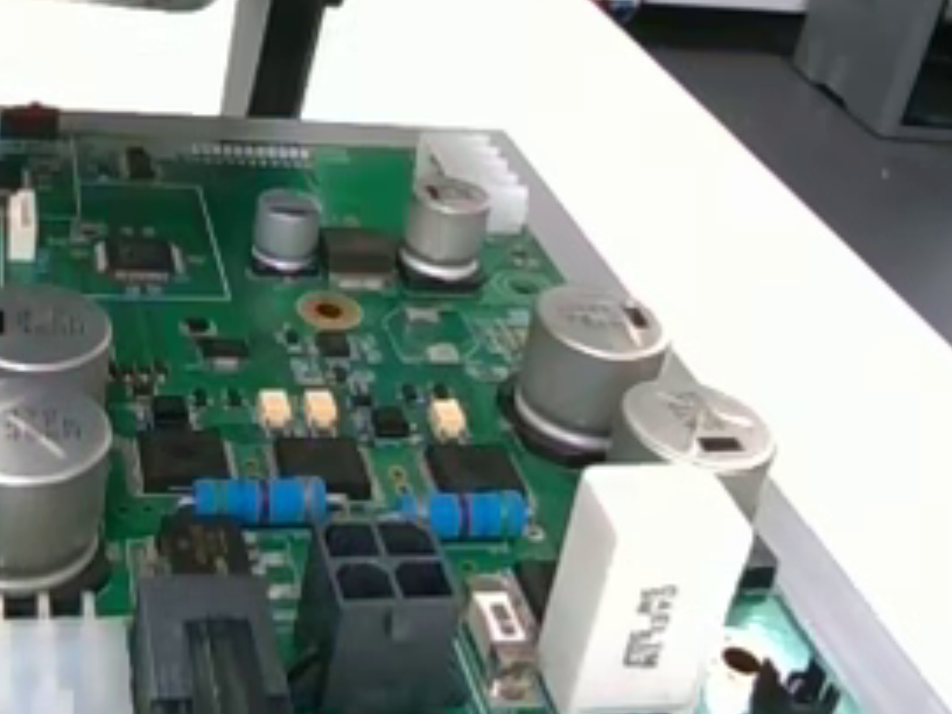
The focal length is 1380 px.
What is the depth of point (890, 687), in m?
0.147
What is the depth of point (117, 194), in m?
0.233
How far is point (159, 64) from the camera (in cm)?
67.1
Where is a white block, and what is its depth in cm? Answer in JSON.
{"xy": [645, 582], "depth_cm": 13.1}
